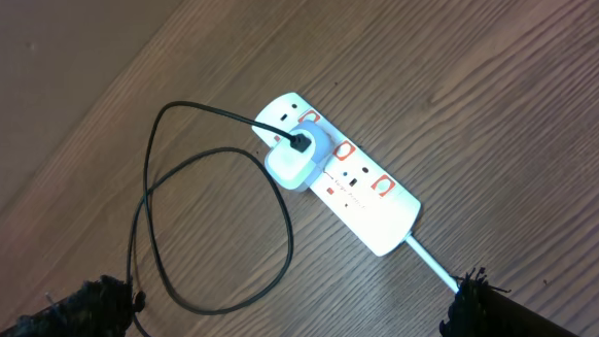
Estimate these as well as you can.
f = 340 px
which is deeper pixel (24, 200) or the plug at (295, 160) pixel (24, 200)
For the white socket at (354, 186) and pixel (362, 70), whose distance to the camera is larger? pixel (362, 70)
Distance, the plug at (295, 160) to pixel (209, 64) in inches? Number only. 9.0
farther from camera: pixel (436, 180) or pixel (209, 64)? pixel (209, 64)
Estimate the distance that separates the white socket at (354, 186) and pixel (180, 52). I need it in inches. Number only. 13.1
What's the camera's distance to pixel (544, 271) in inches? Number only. 11.5
